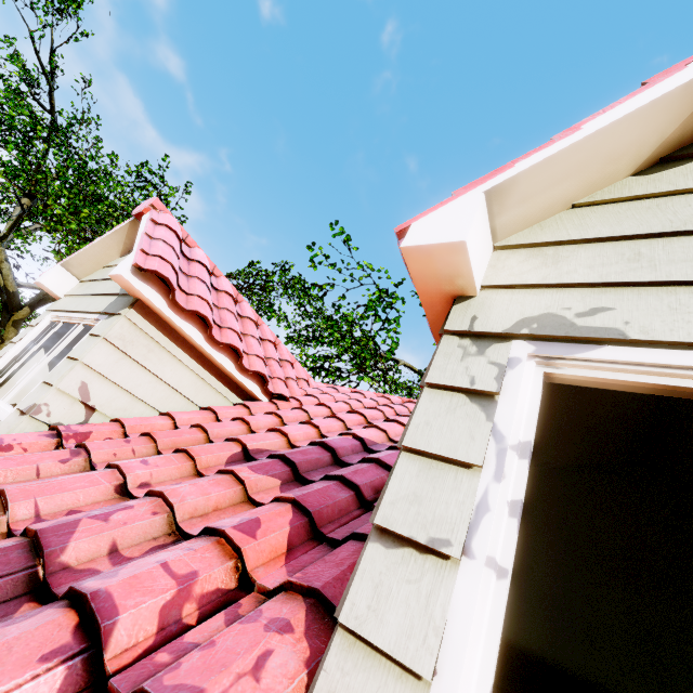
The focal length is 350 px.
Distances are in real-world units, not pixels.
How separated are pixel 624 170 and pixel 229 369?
353 centimetres

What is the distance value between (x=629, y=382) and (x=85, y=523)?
80.8 inches

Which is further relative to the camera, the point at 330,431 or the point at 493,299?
the point at 330,431

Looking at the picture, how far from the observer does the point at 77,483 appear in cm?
180

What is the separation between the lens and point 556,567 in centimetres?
510

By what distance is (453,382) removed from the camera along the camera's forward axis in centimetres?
121

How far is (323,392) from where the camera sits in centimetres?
582

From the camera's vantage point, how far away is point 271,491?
2.05 metres

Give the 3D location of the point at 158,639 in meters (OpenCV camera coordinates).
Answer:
(-0.56, 0.87, 1.02)

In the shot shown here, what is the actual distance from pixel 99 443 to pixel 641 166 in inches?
133

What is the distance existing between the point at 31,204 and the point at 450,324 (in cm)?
3822

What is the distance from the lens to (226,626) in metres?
1.09

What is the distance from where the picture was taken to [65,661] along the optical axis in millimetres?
900

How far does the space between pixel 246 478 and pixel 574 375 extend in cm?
173

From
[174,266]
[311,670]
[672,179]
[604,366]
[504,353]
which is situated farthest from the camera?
[174,266]

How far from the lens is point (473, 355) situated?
1251mm

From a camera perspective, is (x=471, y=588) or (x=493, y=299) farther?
(x=493, y=299)

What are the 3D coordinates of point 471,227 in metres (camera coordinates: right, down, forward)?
(0.46, -0.44, 1.29)

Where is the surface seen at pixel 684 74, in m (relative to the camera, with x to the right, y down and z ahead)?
(1.29, -1.04, 1.32)

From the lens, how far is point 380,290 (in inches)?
475

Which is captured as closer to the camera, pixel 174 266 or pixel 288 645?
pixel 288 645

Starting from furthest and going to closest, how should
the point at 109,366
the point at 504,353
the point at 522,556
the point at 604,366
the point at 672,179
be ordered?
the point at 522,556
the point at 109,366
the point at 672,179
the point at 504,353
the point at 604,366

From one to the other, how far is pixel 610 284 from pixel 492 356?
0.48 meters
